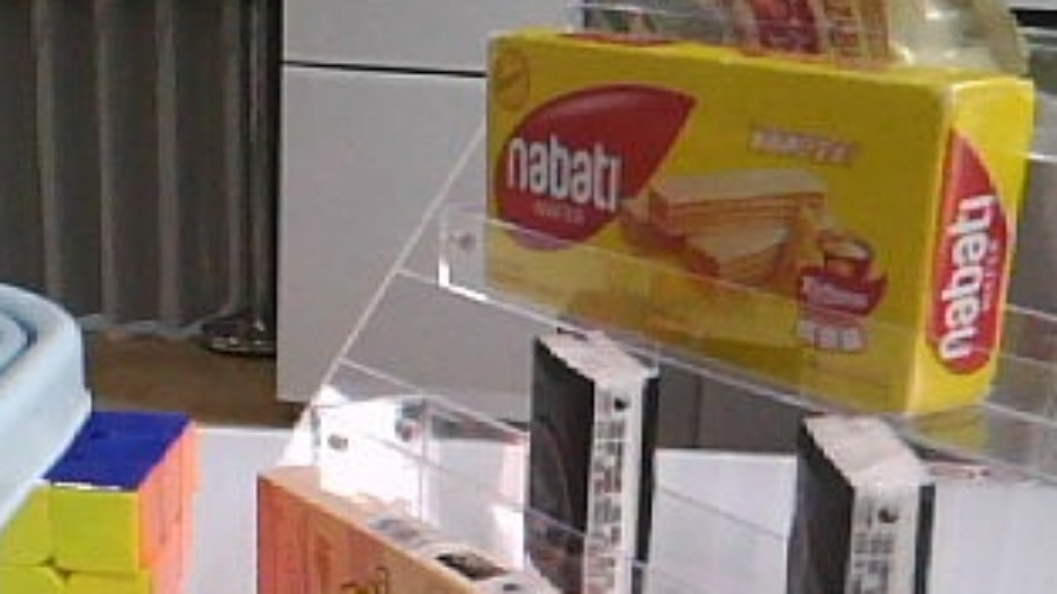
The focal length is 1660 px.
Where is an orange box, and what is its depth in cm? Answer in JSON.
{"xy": [781, 217], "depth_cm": 47.9}
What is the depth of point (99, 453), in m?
0.572
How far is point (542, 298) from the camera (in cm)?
57.5
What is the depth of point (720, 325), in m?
0.507
